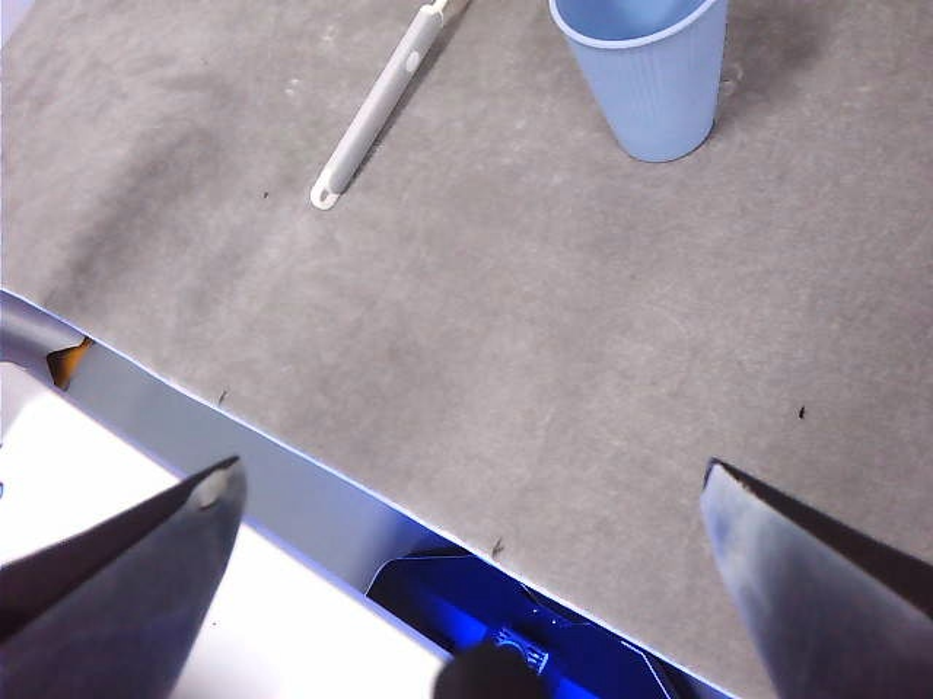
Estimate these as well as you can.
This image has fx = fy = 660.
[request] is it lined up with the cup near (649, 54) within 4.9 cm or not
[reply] no
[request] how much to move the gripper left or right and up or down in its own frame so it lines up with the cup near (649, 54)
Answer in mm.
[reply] 76 mm to the right, 88 mm up
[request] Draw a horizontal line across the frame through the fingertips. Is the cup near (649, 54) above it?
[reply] yes
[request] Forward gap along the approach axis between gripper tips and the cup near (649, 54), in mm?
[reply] 204 mm
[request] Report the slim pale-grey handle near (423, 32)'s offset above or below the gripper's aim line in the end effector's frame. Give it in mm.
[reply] 111 mm up
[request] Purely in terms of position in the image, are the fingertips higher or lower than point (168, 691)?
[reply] higher
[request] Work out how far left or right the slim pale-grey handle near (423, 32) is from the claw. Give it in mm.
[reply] 37 mm to the left
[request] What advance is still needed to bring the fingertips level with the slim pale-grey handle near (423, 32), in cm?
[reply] 39.9 cm
